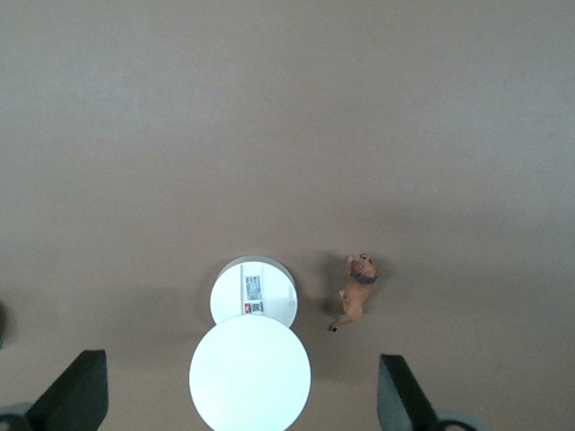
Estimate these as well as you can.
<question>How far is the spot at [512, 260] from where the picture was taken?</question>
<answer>26.1 inches</answer>
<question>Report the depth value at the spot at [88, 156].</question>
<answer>24.5 inches</answer>
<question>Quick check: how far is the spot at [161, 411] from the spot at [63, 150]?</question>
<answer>15.9 inches</answer>
